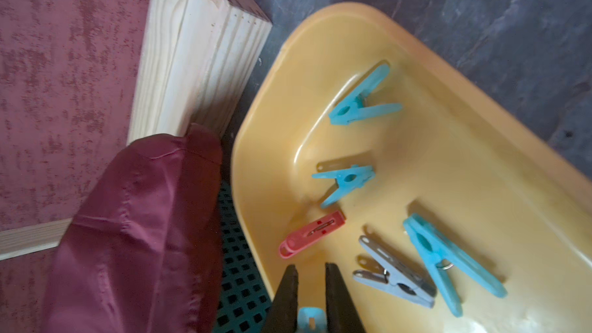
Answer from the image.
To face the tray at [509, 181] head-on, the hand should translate 10.5 cm right and 2.3 cm up.
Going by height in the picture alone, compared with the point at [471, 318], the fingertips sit higher.
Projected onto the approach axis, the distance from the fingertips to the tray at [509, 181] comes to 3.6 cm.
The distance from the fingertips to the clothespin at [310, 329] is 2.6 cm.
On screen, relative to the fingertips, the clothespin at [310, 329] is lower.
